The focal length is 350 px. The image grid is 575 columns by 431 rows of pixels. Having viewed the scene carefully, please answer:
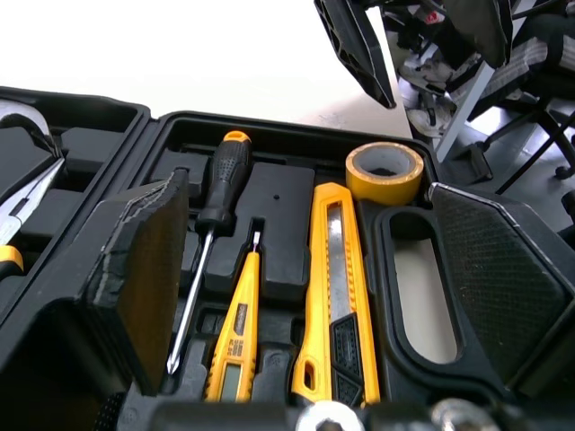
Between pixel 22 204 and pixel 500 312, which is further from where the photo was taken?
pixel 22 204

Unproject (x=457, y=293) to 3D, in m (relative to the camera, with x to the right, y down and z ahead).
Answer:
(0.043, 0.019, 0.087)

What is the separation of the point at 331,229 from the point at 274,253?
0.039 meters

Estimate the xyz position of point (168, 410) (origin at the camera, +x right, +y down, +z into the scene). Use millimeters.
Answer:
(-16, 26, 46)

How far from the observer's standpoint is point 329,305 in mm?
162

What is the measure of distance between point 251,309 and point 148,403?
0.175 feet

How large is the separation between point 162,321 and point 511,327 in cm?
7.0

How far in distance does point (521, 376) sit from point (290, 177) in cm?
16.9

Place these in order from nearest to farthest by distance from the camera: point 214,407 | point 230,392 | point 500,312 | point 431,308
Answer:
point 214,407 < point 500,312 < point 230,392 < point 431,308

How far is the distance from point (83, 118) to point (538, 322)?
11.05 inches

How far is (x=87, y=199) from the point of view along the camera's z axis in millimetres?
187

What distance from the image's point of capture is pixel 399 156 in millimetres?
223

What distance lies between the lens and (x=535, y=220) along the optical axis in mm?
68

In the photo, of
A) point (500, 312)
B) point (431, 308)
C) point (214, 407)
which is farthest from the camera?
point (431, 308)

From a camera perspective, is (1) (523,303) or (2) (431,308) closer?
(1) (523,303)

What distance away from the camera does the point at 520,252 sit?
0.211ft

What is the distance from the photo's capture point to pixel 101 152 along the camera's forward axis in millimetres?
218

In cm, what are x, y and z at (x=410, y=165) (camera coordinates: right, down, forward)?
(7.6, -3.1, 21.6)

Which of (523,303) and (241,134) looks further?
(241,134)

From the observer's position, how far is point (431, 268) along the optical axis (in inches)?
7.91

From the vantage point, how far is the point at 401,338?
0.147 metres

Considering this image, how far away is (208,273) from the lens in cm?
16.8

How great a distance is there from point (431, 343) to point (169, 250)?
140 mm
